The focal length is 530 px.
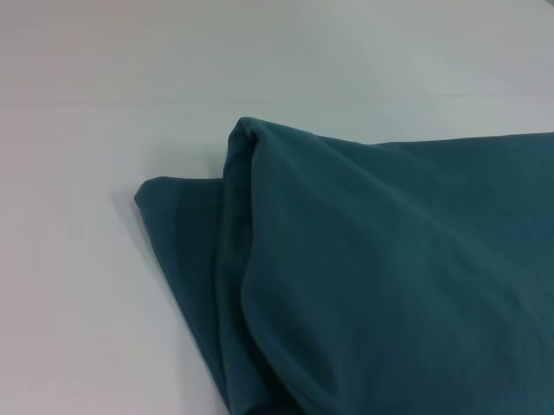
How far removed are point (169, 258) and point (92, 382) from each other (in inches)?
2.75

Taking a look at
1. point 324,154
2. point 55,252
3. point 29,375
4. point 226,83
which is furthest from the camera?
point 226,83

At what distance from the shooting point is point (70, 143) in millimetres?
305

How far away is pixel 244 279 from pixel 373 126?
21.6 centimetres

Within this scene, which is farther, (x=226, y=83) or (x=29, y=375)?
(x=226, y=83)

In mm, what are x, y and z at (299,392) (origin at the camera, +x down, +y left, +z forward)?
(74, -11, 214)

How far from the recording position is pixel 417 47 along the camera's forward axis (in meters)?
0.558

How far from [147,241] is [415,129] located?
254mm

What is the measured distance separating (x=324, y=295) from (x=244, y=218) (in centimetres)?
6.4

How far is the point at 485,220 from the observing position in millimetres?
352

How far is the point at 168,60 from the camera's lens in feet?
1.316

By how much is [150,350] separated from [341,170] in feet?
0.464

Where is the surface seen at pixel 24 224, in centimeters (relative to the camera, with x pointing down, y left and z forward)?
(0.6, 11.8, 25.5)

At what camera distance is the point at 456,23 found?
2.150 feet

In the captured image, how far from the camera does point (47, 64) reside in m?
0.356

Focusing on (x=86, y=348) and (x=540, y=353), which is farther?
(x=540, y=353)

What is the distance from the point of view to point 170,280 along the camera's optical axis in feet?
0.824

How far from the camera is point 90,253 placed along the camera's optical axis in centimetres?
25.3

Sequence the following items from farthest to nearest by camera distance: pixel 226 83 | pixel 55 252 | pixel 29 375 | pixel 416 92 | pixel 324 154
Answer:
pixel 416 92
pixel 226 83
pixel 324 154
pixel 55 252
pixel 29 375

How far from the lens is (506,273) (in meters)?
0.309

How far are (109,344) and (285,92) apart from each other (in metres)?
0.255

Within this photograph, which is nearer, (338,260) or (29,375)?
(29,375)

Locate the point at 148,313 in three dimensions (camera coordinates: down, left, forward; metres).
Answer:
(0.046, 0.055, 0.237)
